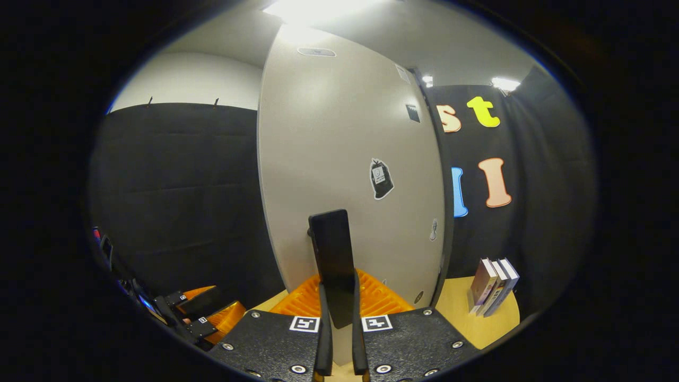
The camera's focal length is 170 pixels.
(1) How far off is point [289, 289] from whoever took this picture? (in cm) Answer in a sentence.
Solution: The range from the camera to point [289, 289] is 12.3 centimeters.
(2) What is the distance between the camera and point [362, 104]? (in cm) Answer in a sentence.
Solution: Along the camera's viewing axis, point [362, 104] is 19.4 centimeters out.
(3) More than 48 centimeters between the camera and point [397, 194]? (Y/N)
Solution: N
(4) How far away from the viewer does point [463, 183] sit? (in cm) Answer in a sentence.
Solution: The range from the camera to point [463, 183] is 72.0 centimeters.
